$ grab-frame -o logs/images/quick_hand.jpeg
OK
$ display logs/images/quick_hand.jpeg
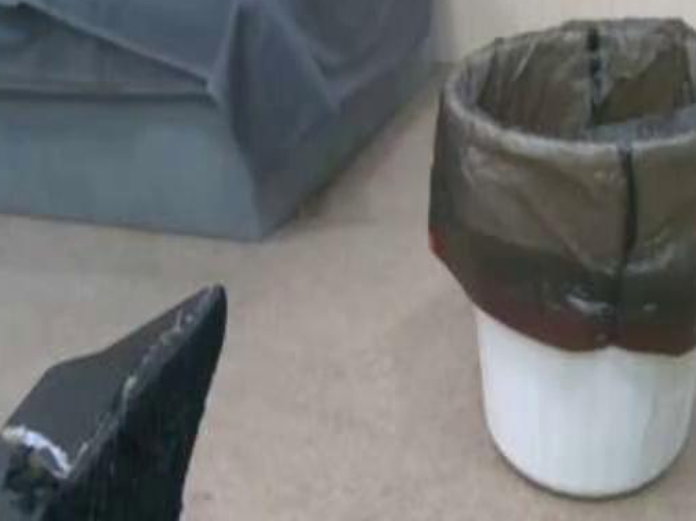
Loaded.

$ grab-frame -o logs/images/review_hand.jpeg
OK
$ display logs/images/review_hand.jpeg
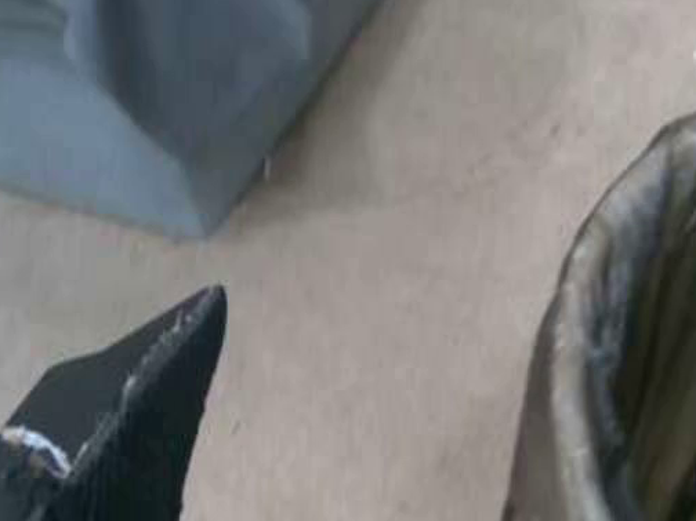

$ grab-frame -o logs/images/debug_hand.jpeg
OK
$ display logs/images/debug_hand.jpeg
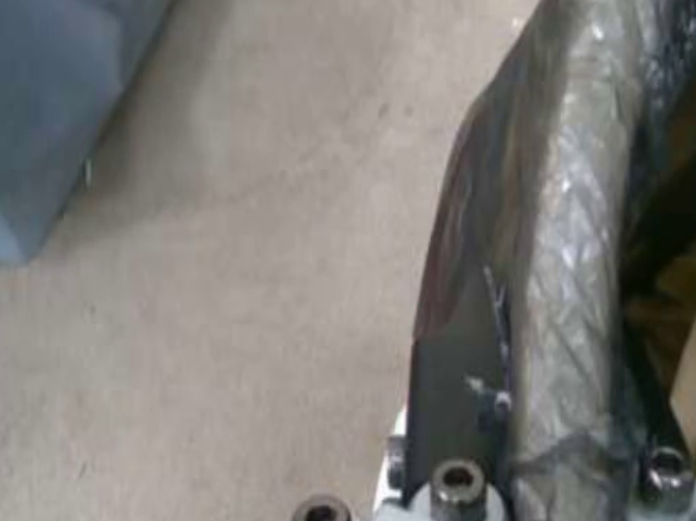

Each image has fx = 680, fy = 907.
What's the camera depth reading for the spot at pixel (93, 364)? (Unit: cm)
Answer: 60.9
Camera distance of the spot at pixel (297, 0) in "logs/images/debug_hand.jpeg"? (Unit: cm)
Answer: 85.6
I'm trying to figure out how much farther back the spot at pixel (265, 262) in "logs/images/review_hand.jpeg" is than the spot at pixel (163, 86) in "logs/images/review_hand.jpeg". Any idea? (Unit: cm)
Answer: 11.6
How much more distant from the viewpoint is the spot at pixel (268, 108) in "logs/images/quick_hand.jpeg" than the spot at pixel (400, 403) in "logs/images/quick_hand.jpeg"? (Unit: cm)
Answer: 24.0
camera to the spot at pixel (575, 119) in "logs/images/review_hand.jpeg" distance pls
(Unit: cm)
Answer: 70.7
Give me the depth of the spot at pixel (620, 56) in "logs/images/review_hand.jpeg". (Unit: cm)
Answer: 76.2
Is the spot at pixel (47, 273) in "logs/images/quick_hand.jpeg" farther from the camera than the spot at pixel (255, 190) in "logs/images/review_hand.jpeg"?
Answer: yes
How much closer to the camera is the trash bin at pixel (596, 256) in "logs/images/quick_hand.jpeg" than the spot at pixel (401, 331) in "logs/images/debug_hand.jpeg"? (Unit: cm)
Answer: 13.1
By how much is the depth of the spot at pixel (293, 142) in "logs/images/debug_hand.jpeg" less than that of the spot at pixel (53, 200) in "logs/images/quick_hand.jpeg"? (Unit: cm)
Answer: 50.0
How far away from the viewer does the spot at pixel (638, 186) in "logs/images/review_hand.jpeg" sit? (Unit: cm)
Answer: 22.8
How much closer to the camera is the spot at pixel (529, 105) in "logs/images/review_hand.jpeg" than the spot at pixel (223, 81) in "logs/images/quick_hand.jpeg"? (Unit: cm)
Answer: 17.9
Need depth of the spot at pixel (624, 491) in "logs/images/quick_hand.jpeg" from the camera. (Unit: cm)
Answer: 55.6
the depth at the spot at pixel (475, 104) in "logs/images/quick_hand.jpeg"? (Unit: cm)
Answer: 61.1
